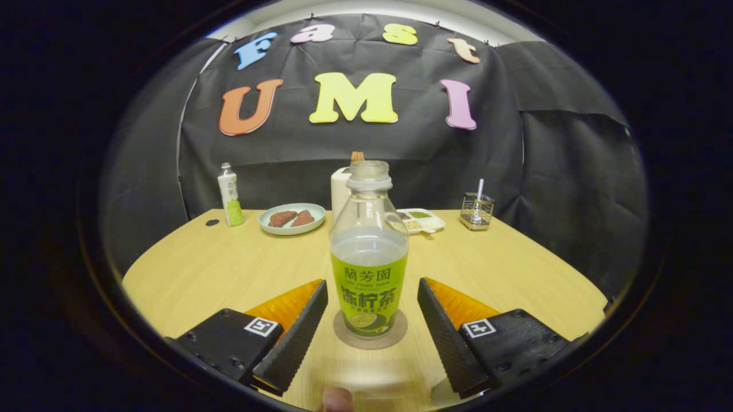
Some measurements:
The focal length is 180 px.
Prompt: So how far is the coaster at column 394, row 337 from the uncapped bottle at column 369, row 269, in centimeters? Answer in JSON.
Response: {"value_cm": 13}

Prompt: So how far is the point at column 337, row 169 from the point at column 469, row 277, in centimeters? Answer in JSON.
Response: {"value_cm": 58}

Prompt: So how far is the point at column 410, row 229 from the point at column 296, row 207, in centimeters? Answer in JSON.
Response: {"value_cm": 39}

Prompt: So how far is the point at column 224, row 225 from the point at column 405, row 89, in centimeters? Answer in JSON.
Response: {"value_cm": 91}

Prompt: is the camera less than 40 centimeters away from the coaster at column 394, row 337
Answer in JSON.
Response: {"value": true}

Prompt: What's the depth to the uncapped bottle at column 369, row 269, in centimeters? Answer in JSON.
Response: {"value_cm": 12}

